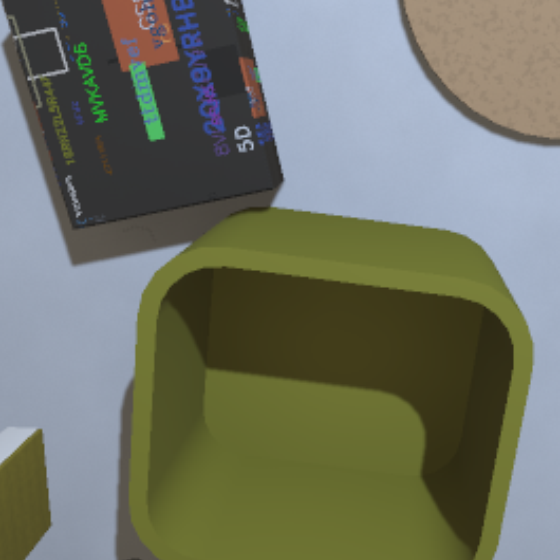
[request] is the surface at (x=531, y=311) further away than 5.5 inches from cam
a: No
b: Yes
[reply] b
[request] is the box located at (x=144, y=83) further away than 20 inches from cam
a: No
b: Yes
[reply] a
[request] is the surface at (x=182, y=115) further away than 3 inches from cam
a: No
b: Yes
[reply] b
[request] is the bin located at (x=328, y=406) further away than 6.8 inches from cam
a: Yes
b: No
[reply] a
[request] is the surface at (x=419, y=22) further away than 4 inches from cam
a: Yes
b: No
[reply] a
